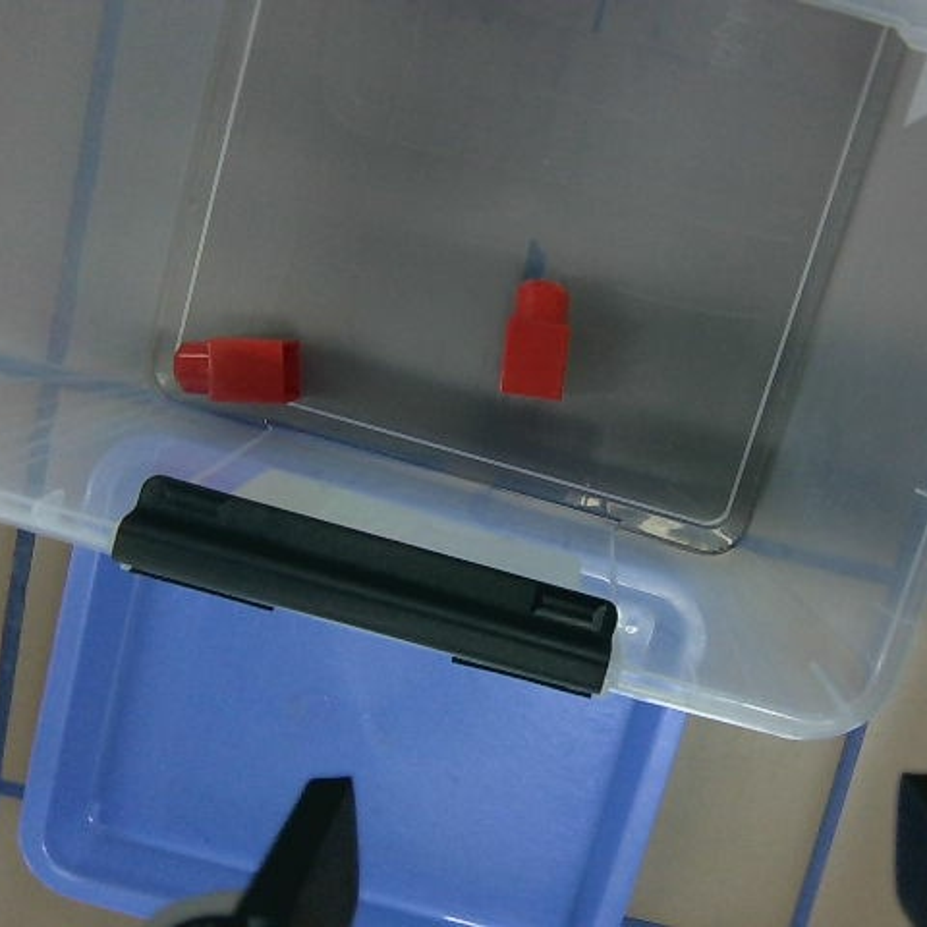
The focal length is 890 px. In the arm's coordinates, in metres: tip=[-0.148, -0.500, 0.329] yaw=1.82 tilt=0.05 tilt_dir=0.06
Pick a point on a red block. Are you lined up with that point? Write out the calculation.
Red block: at (219, 367)
Going straight down, the gripper lands at: (589, 482)
Offset right in the picture ~ -0.184 m
Offset up in the picture ~ 0.065 m
Picture right, in the arm's axes = (cos(yaw), sin(yaw)) = (cos(1.82), sin(1.82)) = (-0.247, 0.969)
Picture up, in the arm's axes = (-sin(yaw), cos(yaw)) = (-0.969, -0.247)
Move = offset right * picture right + offset up * picture up = -0.184 * (-0.247, 0.969) + 0.065 * (-0.969, -0.247) = (-0.018, -0.194) m
Target = tip + move = (-0.148, -0.500) + (-0.018, -0.194) = (-0.166, -0.694) m
Length of the move = sqrt((-0.018)**2 + (-0.194)**2) = 0.195 m
Lined up (within 0.02 m)? 0.195 >= 0.02, so no
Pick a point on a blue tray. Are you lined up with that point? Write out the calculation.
Blue tray: at (506, 792)
Going straight down, the gripper lands at: (589, 482)
Offset right in the picture ~ -0.049 m
Offset up in the picture ~ -0.180 m
Picture right, in the arm's axes = (cos(yaw), sin(yaw)) = (cos(1.82), sin(1.82)) = (-0.247, 0.969)
Picture up, in the arm's axes = (-sin(yaw), cos(yaw)) = (-0.969, -0.247)
Move = offset right * picture right + offset up * picture up = -0.049 * (-0.247, 0.969) + (-0.180) * (-0.969, -0.247) = (0.187, -0.003) m
Target = tip + move = (-0.148, -0.500) + (0.187, -0.003) = (0.039, -0.503) m
Length of the move = sqrt(0.187**2 + (-0.003)**2) = 0.187 m
Lined up (within 0.02 m)? 0.187 >= 0.02, so no
